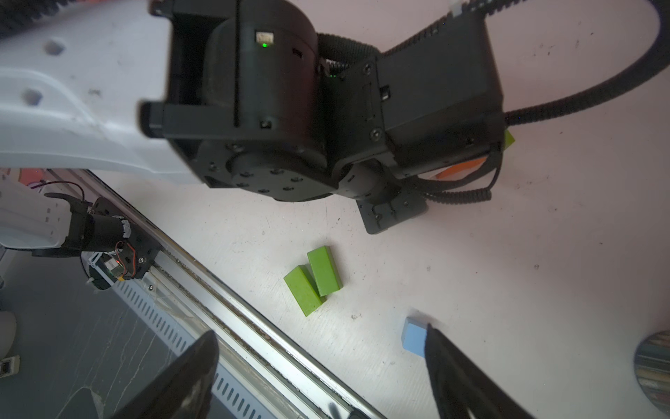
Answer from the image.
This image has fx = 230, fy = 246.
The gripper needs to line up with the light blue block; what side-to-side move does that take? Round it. 4 in right
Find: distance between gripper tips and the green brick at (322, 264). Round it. 9 in
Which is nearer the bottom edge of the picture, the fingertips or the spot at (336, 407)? the spot at (336, 407)
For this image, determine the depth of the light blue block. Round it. 12 in
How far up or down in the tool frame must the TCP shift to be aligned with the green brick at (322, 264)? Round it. 5 in down
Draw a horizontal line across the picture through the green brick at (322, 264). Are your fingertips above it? no
